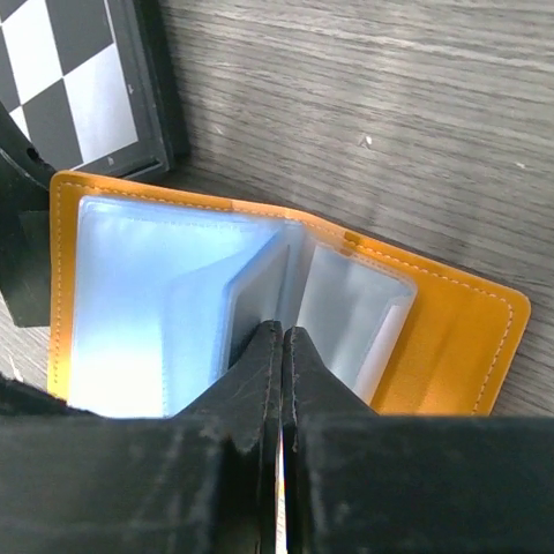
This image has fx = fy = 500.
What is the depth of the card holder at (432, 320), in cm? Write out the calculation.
Real span ≈ 14.5 cm
Opposite edges: (52, 286), (509, 363)
Span in pixels = √((509 − 52)² + (363 − 286)²) = 463 px
Depth = focal length × real span / span in pixels = 500 × 14.5 / 463 = 15.7 cm
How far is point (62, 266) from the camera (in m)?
0.17
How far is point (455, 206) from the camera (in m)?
0.14
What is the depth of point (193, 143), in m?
0.19
